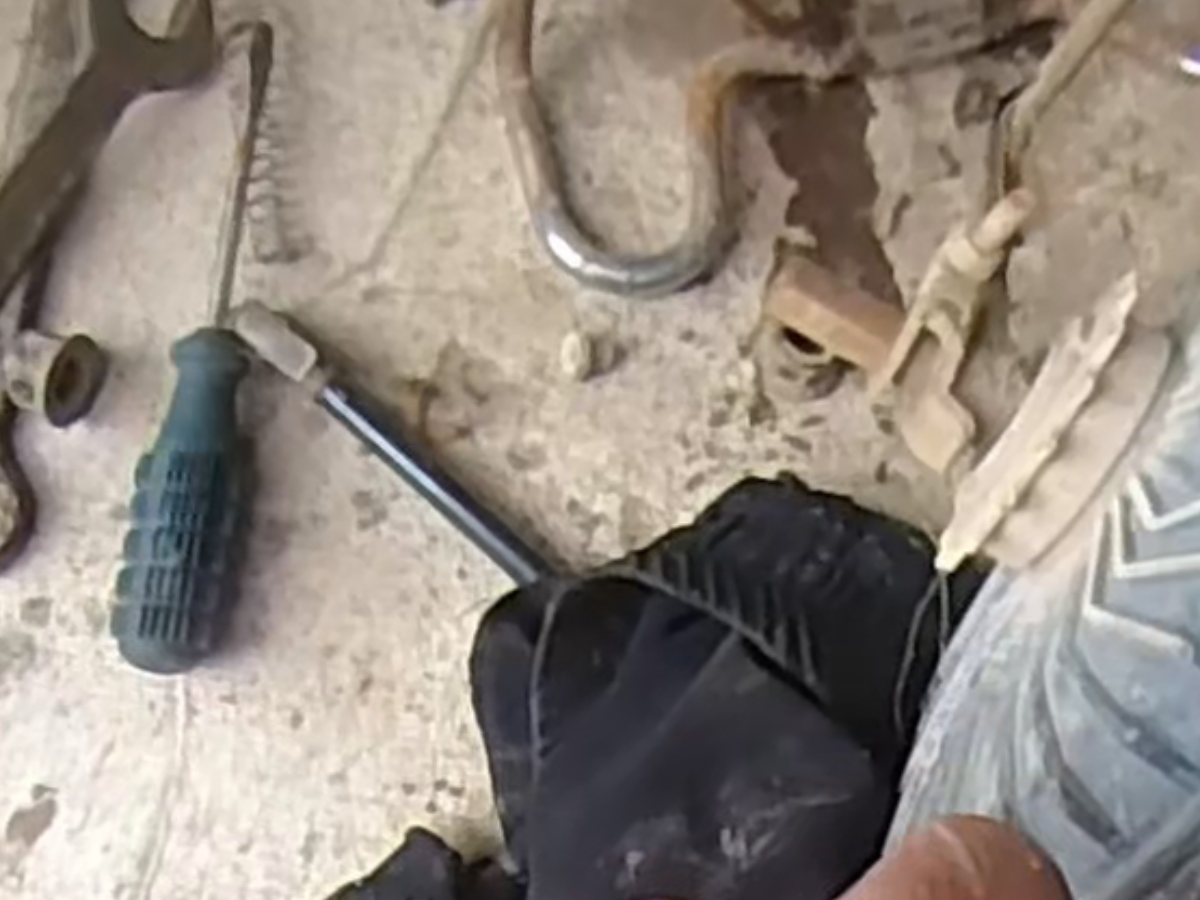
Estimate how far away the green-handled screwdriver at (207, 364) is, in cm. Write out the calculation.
Edge pixels: (268, 23), (150, 672)
Physical size parallel to the image plane ≈ 18.9 cm
Apparent size = √((268 - 150)² + (672 - 23)²) = 660 px
Focal length ≈ 1580 px
Distance = focal length · physical size / apparent size = 1580 · 18.9 / 660 = 45.2 cm
